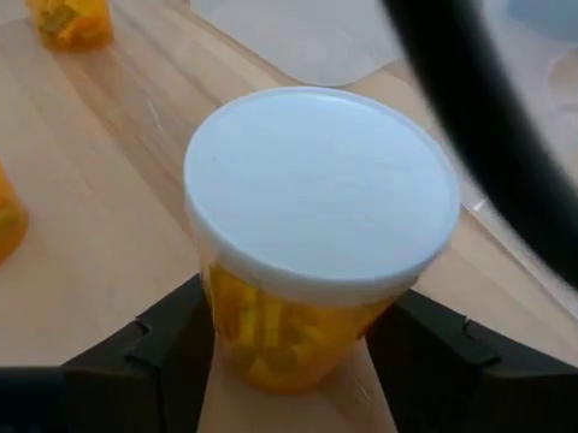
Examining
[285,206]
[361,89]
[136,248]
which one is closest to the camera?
[285,206]

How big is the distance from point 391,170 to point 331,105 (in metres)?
0.019

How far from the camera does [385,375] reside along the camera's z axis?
0.300 ft

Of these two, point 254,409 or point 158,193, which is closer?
point 254,409

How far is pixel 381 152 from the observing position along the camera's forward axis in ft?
0.232

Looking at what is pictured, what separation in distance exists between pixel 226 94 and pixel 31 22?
13.0 cm

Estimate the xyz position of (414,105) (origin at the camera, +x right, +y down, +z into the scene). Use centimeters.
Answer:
(6.2, -5.5, 19.8)

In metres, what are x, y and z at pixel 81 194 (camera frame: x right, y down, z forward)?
(-0.078, -0.008, 0.139)

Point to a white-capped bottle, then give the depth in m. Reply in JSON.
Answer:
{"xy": [319, 229], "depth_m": 0.059}

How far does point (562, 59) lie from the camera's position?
0.803ft

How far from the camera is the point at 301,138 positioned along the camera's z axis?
2.76 inches

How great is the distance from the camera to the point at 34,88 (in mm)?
174

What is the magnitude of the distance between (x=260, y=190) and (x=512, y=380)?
4.4cm

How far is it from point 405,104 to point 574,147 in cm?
7.9

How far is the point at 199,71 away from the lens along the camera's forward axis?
0.649ft

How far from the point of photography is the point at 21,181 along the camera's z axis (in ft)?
0.457

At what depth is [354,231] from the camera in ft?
0.195

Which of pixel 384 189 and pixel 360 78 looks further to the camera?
pixel 360 78
